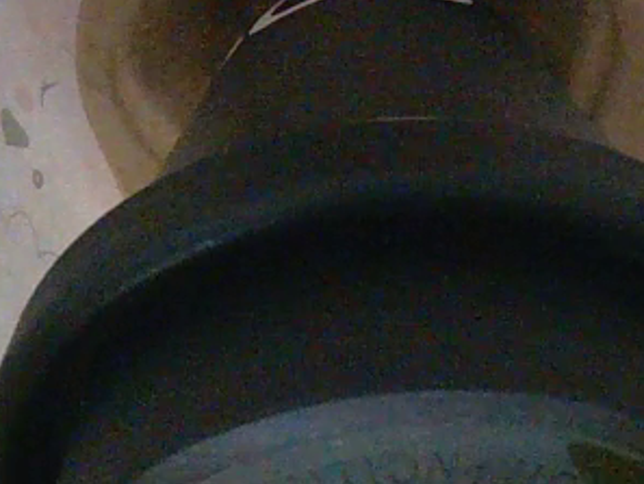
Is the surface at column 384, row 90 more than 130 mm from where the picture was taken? No
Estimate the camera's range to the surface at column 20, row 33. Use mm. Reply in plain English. Measured from the camera, the surface at column 20, row 33 is 148 mm away.
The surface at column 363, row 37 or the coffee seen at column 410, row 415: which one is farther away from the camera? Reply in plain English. Of the surface at column 363, row 37 and the coffee seen at column 410, row 415, the one with the larger depth is the surface at column 363, row 37.
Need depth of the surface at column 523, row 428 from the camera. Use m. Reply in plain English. The surface at column 523, row 428 appears at a camera distance of 0.062 m.
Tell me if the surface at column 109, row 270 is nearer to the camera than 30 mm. No
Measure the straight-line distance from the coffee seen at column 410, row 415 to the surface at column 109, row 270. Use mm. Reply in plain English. The 3D distance between the coffee seen at column 410, row 415 and the surface at column 109, row 270 comes to 29 mm.
